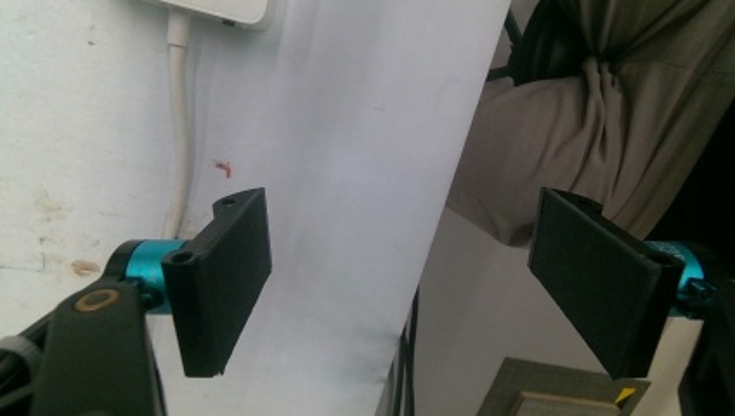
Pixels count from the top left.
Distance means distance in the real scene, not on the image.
spatial distance the spot at pixel (210, 78) to the spot at pixel (522, 288) - 106 centimetres
the spot at pixel (522, 288) z distance from camera - 108 centimetres
depth reading for the spot at pixel (650, 163) - 38 centimetres
the spot at pixel (449, 314) depth from viewpoint - 107 centimetres
depth offset the spot at pixel (305, 387) relative to the spot at pixel (210, 78) - 8 centimetres
closest to lens, the spot at pixel (149, 68) or the spot at pixel (399, 325) - The spot at pixel (149, 68)
range the spot at pixel (305, 387) to the spot at pixel (449, 314) - 84 centimetres
Distance (the spot at pixel (650, 163), the spot at pixel (399, 325)) - 31 centimetres
